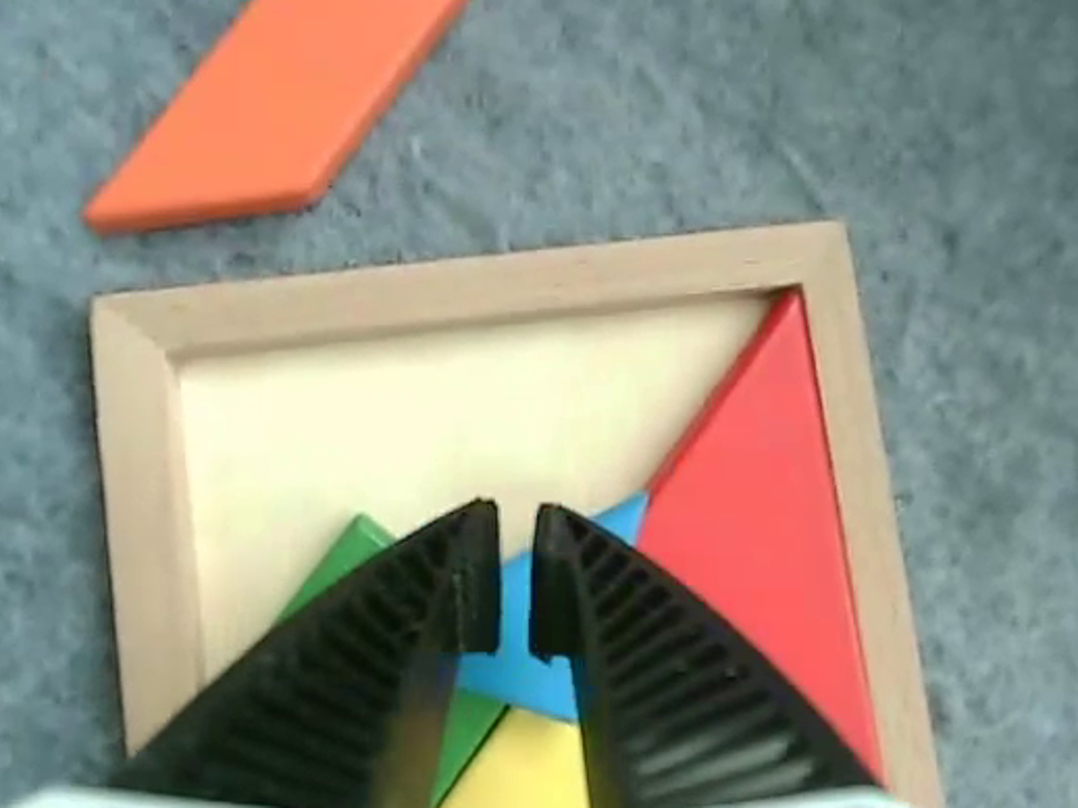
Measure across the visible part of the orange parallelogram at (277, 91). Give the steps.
Physical size ≈ 2.6 cm
Edge pixels: (216, 42), (352, 151)
Size in the image = √((352 - 216)² + (151 - 42)²) = 174 px
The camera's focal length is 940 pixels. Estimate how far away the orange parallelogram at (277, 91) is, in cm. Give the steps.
Distance = focal length × physical size / size in the image = 940 × 2.6 / 174 = 14.0 cm
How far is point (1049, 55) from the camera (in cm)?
18.0
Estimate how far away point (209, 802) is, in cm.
7.5
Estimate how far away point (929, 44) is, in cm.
17.7
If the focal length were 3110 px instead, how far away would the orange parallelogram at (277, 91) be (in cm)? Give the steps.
Distance = focal length × physical size / size in the image = 3110 × 2.6 / 174 = 46.5 cm
